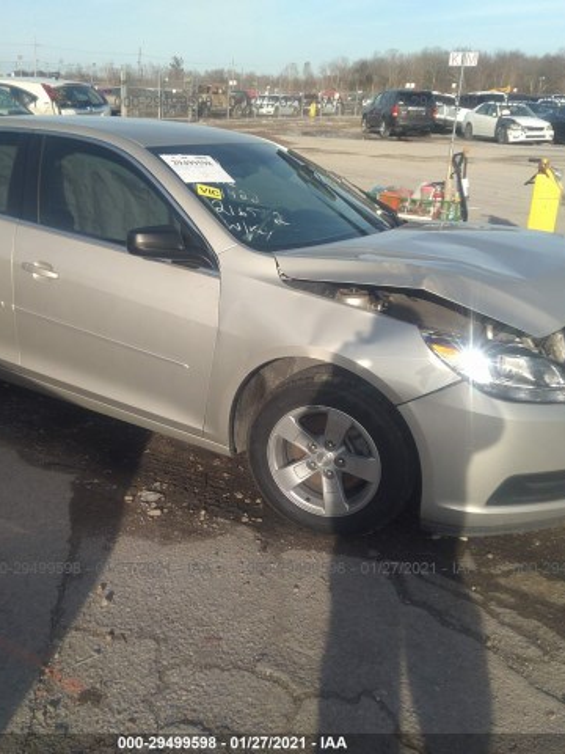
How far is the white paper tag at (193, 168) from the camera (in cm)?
378.7
